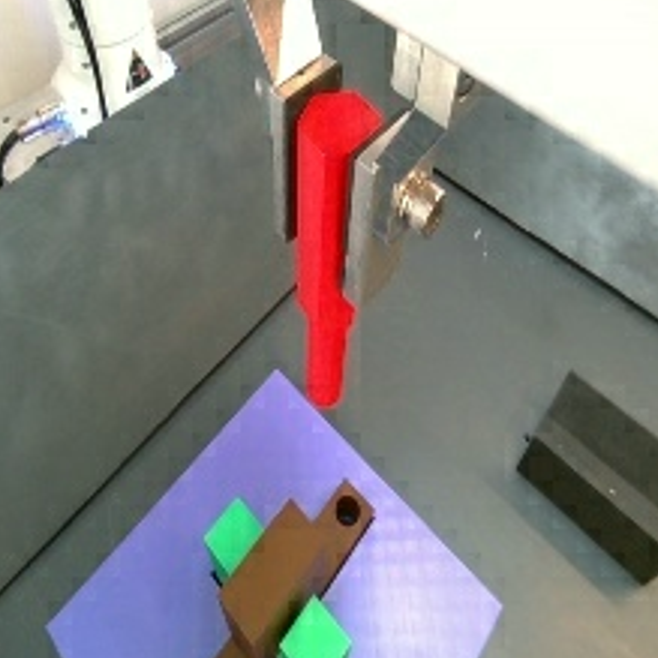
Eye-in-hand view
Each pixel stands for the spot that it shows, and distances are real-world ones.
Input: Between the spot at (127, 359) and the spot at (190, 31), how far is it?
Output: About 67.3 centimetres.
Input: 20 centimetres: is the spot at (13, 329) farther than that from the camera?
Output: Yes.
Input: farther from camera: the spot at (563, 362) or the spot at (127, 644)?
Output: The spot at (563, 362).
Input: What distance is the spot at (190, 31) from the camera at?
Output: About 91.4 centimetres.
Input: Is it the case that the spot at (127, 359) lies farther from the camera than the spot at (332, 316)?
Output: Yes.
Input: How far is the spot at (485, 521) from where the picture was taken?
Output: About 42.3 centimetres.
